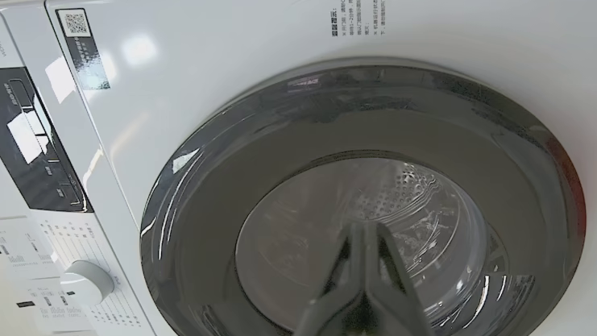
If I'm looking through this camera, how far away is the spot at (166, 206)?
393 millimeters
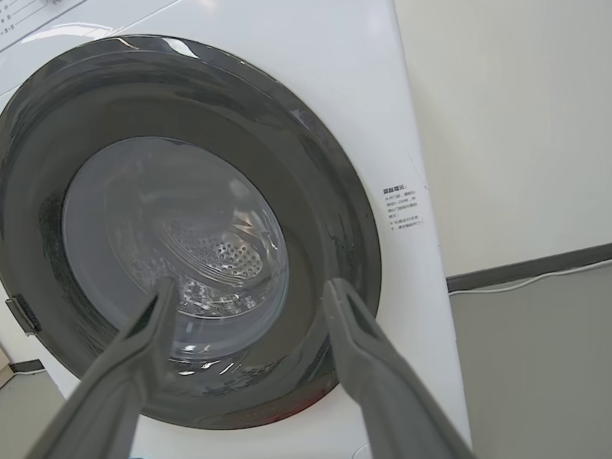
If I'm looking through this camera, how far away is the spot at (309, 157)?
322 millimeters
